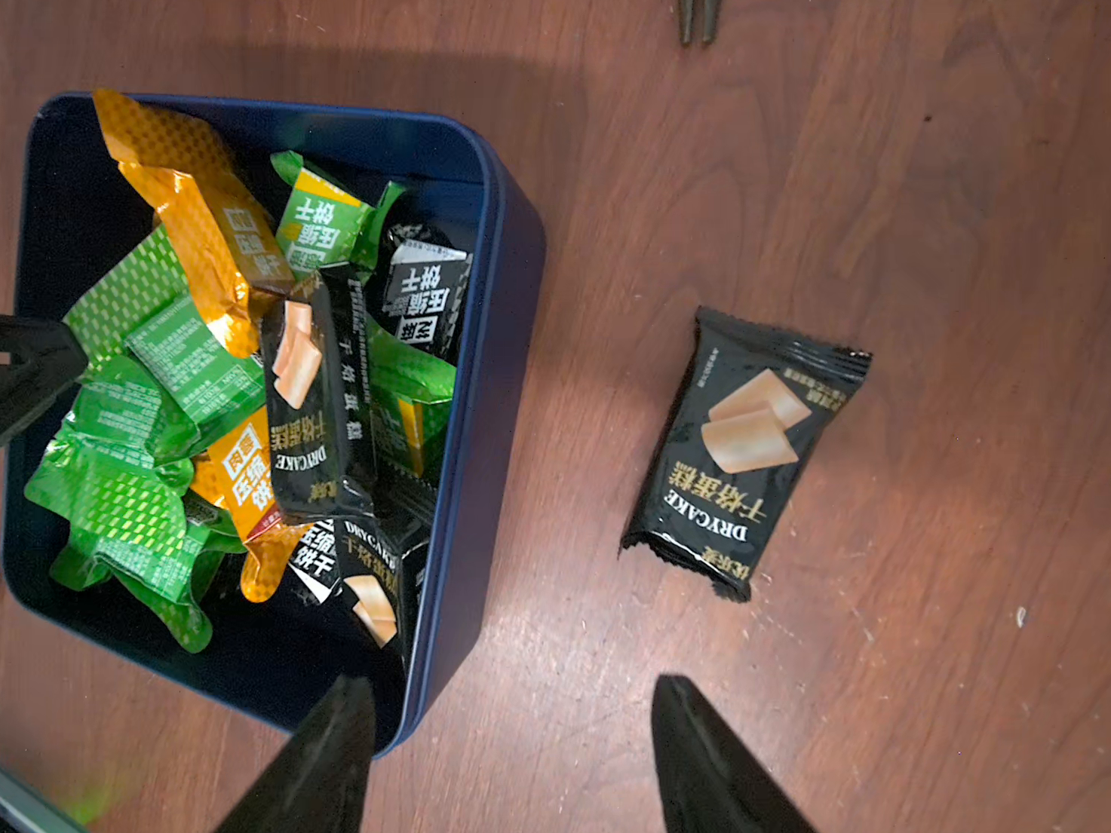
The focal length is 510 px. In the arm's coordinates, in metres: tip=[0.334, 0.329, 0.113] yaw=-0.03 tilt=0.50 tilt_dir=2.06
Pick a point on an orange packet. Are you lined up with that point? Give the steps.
Orange packet: at (170, 151)
Going straight down, the gripper lands at: (593, 559)
Gap right in the picture ≈ -0.136 m
Gap up in the picture ≈ 0.132 m
Picture right, in the arm's axes = (cos(yaw), sin(yaw)) = (cos(-0.03), sin(-0.03)) = (1.000, -0.030)
Picture up, in the arm's axes = (-sin(yaw), cos(yaw)) = (0.030, 1.000)
Move = gap right × picture right + gap up × picture up = -0.136 × (1.000, -0.030) + 0.132 × (0.030, 1.000) = (-0.132, 0.136) m
Goal = tip + move = (0.334, 0.329) + (-0.132, 0.136) = (0.202, 0.465) m
Length of the move = √((-0.132)² + 0.136²) = 0.190 m
Lined up (within 0.02 m)? 0.190 ≥ 0.02, so no
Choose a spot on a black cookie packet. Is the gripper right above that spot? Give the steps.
Black cookie packet: at (768, 384)
Going straight down, the gripper lands at: (593, 559)
Gap right in the picture ≈ 0.057 m
Gap up in the picture ≈ 0.061 m
Picture right, in the arm's axes = (cos(yaw), sin(yaw)) = (cos(-0.03), sin(-0.03)) = (1.000, -0.030)
Picture up, in the arm's axes = (-sin(yaw), cos(yaw)) = (0.030, 1.000)
Move = gap right × picture right + gap up × picture up = 0.057 × (1.000, -0.030) + 0.061 × (0.030, 1.000) = (0.059, 0.059) m
Goal = tip + move = (0.334, 0.329) + (0.059, 0.059) = (0.393, 0.388) m
Length of the move = √(0.059² + 0.059²) = 0.083 m
Lined up (within 0.02 m)? 0.083 ≥ 0.02, so no
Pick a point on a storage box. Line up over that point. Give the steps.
Storage box: at (74, 255)
Going straight down, the gripper lands at: (593, 559)
Gap right in the picture ≈ -0.208 m
Gap up in the picture ≈ 0.109 m
Picture right, in the arm's axes = (cos(yaw), sin(yaw)) = (cos(-0.03), sin(-0.03)) = (1.000, -0.030)
Picture up, in the arm's axes = (-sin(yaw), cos(yaw)) = (0.030, 1.000)
Move = gap right × picture right + gap up × picture up = -0.208 × (1.000, -0.030) + 0.109 × (0.030, 1.000) = (-0.205, 0.115) m
Goal = tip + move = (0.334, 0.329) + (-0.205, 0.115) = (0.129, 0.444) m
Length of the move = √((-0.205)² + 0.115²) = 0.235 m
Already lined up (within 0.02 m)? 0.235 ≥ 0.02, so no
